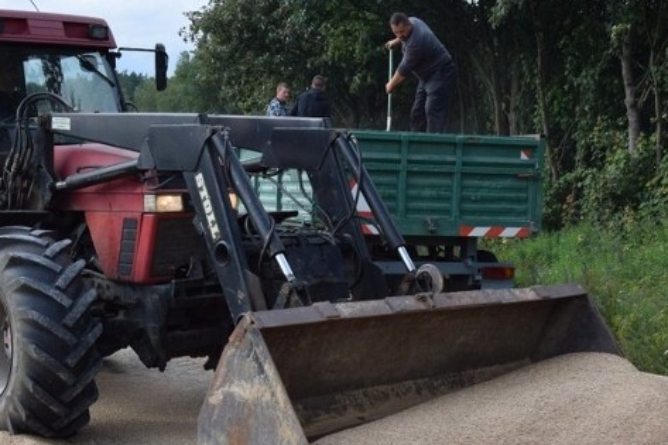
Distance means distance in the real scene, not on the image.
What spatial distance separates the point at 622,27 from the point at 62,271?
33.5 feet

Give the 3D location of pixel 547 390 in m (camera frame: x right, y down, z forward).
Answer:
(1.02, 0.80, 5.51)

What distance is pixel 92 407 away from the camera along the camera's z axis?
23.7 ft

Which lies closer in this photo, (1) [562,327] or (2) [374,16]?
(1) [562,327]

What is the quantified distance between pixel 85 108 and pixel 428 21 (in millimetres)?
13005

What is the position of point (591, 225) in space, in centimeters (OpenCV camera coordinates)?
(332, 4, 1507)

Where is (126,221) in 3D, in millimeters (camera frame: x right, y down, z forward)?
(-1133, -7, 6324)

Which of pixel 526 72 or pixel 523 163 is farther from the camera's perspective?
pixel 526 72

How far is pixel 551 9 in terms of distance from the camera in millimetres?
16909

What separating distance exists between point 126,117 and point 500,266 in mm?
4119

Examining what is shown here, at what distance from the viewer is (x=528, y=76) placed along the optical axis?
1850cm

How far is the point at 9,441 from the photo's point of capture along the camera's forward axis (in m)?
5.97

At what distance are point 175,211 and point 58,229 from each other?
1.10 metres

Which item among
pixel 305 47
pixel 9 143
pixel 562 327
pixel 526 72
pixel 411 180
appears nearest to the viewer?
pixel 562 327

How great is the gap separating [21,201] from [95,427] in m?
1.45

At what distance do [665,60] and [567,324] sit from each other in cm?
955

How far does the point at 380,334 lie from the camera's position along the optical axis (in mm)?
5427

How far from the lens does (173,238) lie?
625 cm

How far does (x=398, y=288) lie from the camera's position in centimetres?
629

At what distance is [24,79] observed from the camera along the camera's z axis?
24.8ft

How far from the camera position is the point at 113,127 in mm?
6651

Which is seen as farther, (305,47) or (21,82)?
(305,47)

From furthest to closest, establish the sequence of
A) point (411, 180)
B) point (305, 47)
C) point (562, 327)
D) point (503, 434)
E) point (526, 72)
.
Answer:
point (305, 47) > point (526, 72) > point (411, 180) > point (562, 327) > point (503, 434)
